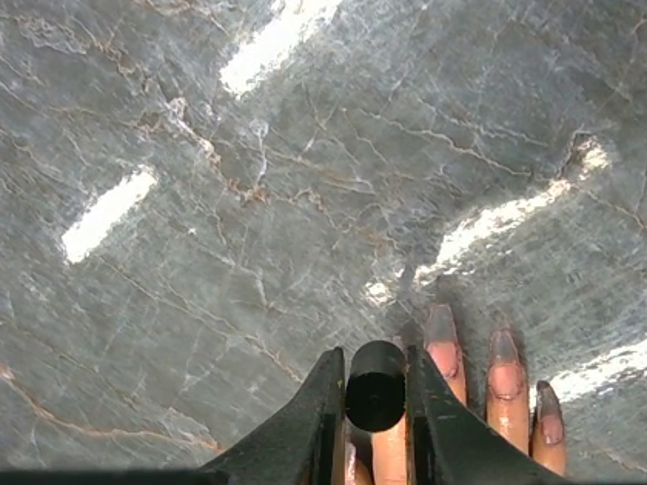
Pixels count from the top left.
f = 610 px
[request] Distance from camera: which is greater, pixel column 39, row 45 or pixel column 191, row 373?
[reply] pixel column 191, row 373
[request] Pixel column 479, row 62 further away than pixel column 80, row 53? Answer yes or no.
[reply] no
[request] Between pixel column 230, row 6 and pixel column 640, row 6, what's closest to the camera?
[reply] pixel column 640, row 6
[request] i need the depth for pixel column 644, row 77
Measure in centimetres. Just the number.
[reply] 14.0
